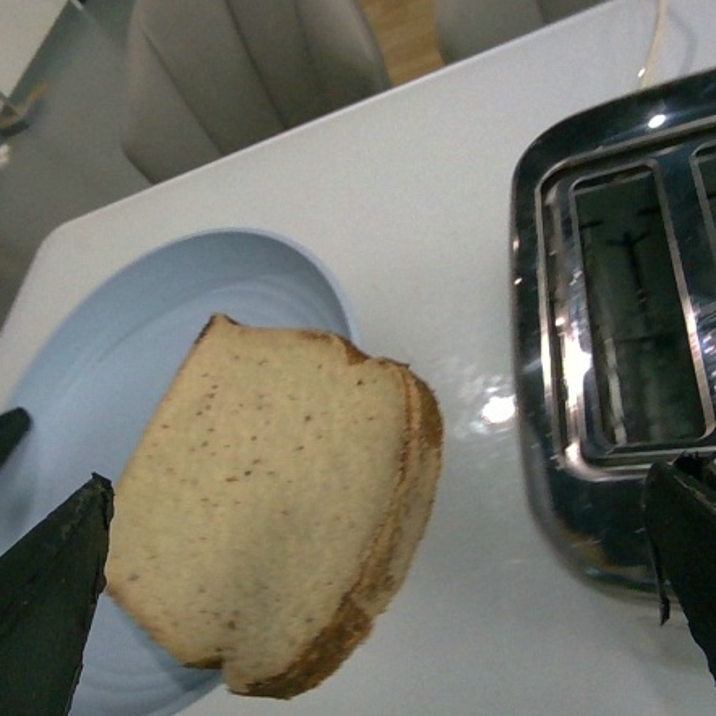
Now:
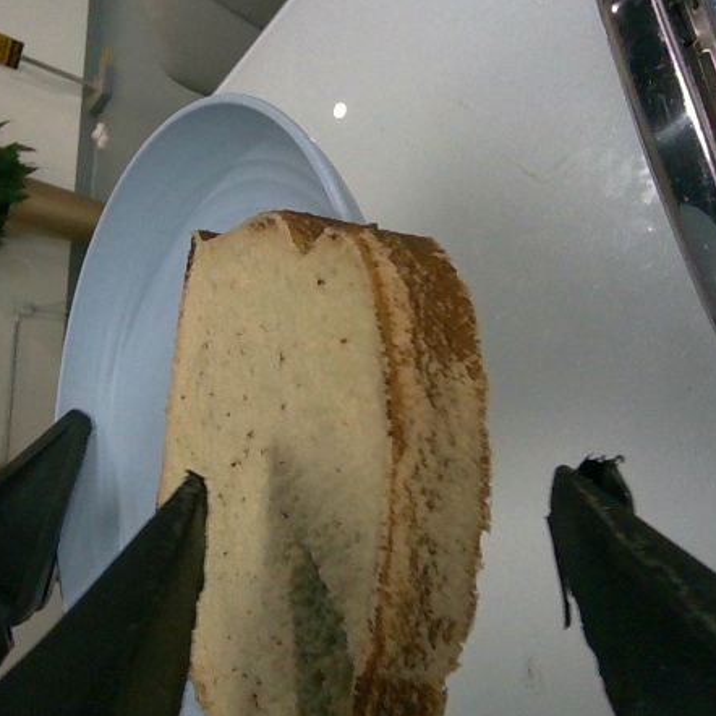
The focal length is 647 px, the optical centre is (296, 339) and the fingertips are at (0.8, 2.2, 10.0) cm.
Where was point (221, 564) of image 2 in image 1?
[194, 546]
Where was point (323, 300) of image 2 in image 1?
[359, 393]
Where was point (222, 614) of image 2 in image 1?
[192, 579]
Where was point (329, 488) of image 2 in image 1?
[334, 498]
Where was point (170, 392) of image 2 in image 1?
[151, 420]
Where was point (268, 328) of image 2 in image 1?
[296, 398]
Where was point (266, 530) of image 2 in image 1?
[261, 522]
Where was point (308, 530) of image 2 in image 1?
[308, 521]
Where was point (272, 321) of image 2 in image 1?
[303, 395]
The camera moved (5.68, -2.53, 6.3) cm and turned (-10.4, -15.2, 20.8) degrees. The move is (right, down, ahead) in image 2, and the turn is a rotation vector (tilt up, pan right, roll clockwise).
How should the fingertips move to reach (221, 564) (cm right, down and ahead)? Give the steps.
Match in image 1: (194, 546)
Lens distortion: small
With the camera's turn undone = (194, 546) rotated by (10.4, 15.2, -20.8) degrees = (421, 416)
Disparity in x = 421 - 221 = 200 px
Pixels from centre = 421 - 296 = 125 px
Depth = (focal length * move right - pixels from centre * move ahead) / disparity = (647 * 5.68 - 125 * 6.3) / 200 = (3674.96 - 787.5) / 200 = 2887.46 / 200 = 14.4 cm
Right of the camera = (x - centre x) * depth / focal length = (221 - 296) * 14.4 / 647 = -1.7 cm
Down from the camera = (y - centre y) * depth / focal length = (564 - 339) * 14.4 / 647 = 5.0 cm
Offset = (right, down, depth) - fingertips = (-1.7, 5.0, 14.4) - (0.8, 2.2, 10.0) = (-2.5, 2.8, 4.4) cm
If I closed now, would that point be between the fingertips? no
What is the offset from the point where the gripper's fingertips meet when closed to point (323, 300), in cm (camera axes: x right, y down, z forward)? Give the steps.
Match in image 1: (359, 393)
Lens distortion: small
With the camera's turn undone = (359, 393) rotated by (10.4, 15.2, -20.8) degrees = (533, 216)
Disparity in x = 533 - 323 = 210 px
Pixels from centre = 533 - 296 = 237 px
Depth = (focal length * move right - pixels from centre * move ahead) / disparity = (647 * 5.68 - 237 * 6.3) / 210 = (3674.96 - 1493.1) / 210 = 2181.86 / 210 = 10.4 cm
Right of the camera = (x - centre x) * depth / focal length = (323 - 296) * 10.4 / 647 = 0.4 cm
Down from the camera = (y - centre y) * depth / focal length = (300 - 339) * 10.4 / 647 = -0.6 cm
Offset = (right, down, depth) - fingertips = (0.4, -0.6, 10.4) - (0.8, 2.2, 10.0) = (-0.4, -2.8, 0.4) cm
If I closed now, would that point be between the fingertips? no
